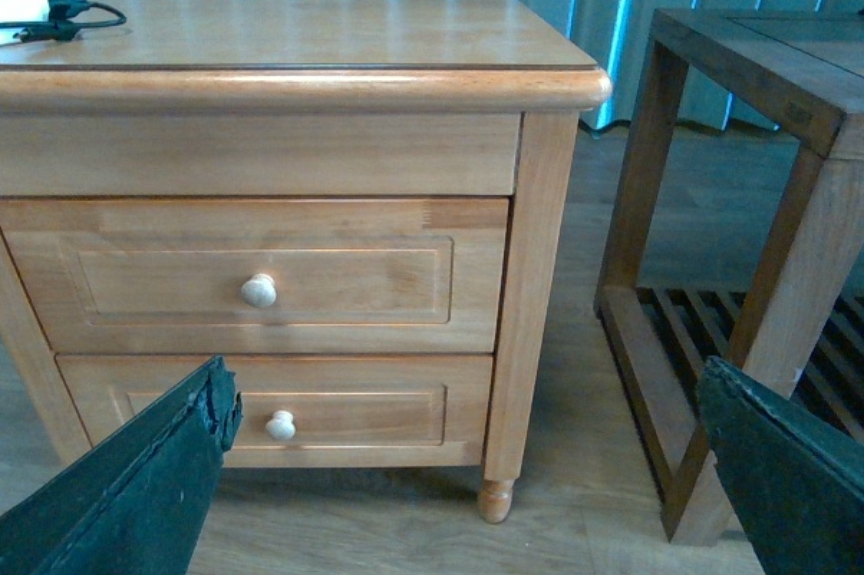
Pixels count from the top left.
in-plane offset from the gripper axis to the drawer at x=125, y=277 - 0.222 m left and 0.170 m down
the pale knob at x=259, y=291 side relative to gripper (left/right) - left
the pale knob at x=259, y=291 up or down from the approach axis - down
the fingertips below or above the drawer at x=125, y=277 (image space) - below
